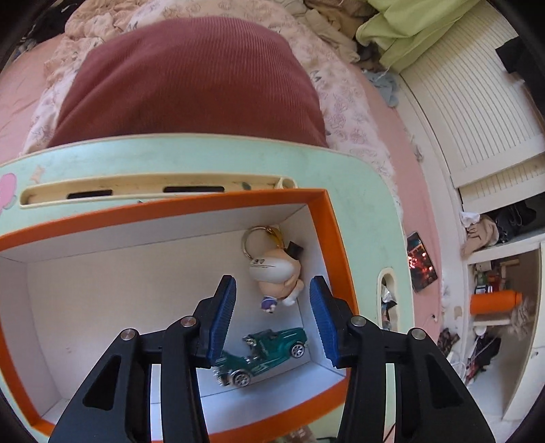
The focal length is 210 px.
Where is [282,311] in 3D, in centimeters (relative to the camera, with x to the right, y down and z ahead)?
(0.8, 6.1, 14.7)

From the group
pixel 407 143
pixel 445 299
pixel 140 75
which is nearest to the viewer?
pixel 140 75

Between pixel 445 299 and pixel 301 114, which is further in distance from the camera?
pixel 445 299

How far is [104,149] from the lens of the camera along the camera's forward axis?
123mm

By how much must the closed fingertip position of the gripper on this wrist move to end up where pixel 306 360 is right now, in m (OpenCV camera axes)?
(0.029, 0.071, 0.015)

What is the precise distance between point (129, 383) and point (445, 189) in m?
0.824

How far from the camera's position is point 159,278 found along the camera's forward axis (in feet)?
0.399

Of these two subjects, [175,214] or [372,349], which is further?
[175,214]

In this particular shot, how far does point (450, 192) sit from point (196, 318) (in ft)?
2.577

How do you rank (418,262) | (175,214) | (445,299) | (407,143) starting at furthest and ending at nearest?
1. (407,143)
2. (445,299)
3. (418,262)
4. (175,214)

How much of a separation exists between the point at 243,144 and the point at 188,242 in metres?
0.091

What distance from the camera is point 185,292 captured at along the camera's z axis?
12.6 cm

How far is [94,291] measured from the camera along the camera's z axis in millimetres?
101

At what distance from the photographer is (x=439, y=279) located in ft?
1.629

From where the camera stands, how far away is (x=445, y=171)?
51.8 centimetres

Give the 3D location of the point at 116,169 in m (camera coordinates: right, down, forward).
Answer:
(-0.118, -0.046, 0.124)

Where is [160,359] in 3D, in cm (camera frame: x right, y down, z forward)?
(-4.3, 5.0, 6.2)

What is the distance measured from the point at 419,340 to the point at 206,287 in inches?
4.93

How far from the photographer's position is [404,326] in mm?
187

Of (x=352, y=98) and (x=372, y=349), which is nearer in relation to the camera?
(x=372, y=349)

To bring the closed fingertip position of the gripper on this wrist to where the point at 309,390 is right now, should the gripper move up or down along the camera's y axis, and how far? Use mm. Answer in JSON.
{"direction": "down", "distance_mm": 80}

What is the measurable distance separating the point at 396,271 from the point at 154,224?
22.9cm

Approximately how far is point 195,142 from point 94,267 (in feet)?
0.401

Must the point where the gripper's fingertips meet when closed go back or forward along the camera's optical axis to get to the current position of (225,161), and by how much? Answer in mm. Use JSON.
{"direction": "forward", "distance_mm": 25}

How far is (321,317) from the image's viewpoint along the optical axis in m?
0.090

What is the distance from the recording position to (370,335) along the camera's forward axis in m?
0.068

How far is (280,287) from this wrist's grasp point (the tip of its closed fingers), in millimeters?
7
